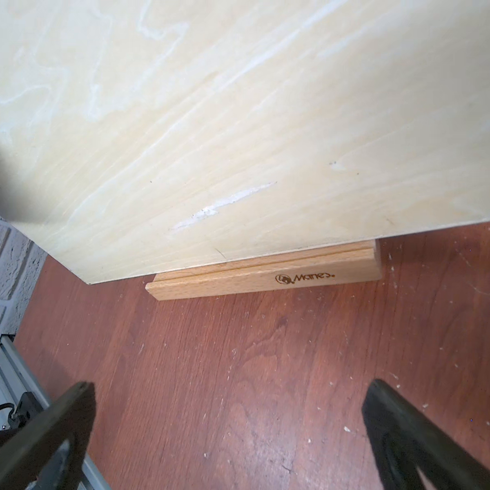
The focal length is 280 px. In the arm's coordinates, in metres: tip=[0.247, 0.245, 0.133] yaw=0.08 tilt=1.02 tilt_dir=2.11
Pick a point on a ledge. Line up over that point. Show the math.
Ledge: at (267, 275)
Going straight down, the gripper lands at: (338, 384)
Error right in the image ≈ -0.035 m
Error up in the image ≈ 0.070 m
Image right, in the arm's axes = (cos(yaw), sin(yaw)) = (cos(0.08), sin(0.08)) = (0.997, 0.080)
Image up, in the arm's axes = (-sin(yaw), cos(yaw)) = (-0.080, 0.997)
Move = error right * image right + error up * image up = -0.035 * (0.997, 0.080) + 0.070 * (-0.080, 0.997) = (-0.040, 0.067) m
Goal = tip + move = (0.247, 0.245) + (-0.040, 0.067) = (0.207, 0.312) m
Distance to move = sqrt((-0.040)^2 + 0.067^2) = 0.078 m
Lined up before moving (within 0.02 m)? 0.078 >= 0.02, so no
